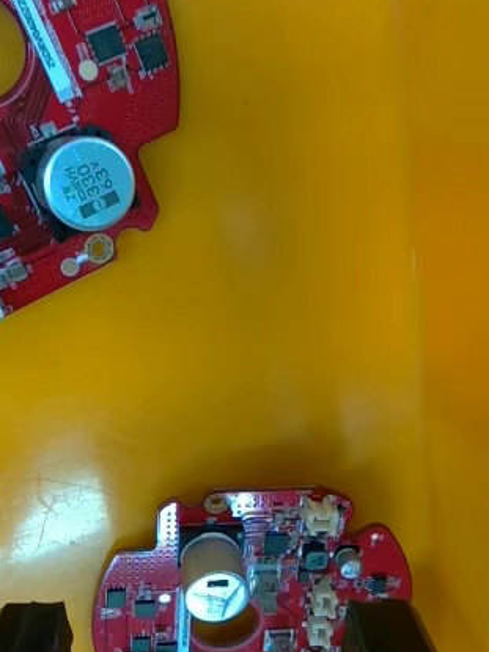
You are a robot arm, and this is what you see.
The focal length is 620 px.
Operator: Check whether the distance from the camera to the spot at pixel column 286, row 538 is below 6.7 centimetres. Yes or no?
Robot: no
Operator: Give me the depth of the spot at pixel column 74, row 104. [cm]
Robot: The spot at pixel column 74, row 104 appears at a camera distance of 11.4 centimetres.
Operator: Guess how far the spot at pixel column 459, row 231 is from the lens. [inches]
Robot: The spot at pixel column 459, row 231 lies at roughly 5.4 inches from the camera.
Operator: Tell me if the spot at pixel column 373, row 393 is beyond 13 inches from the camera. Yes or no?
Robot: no
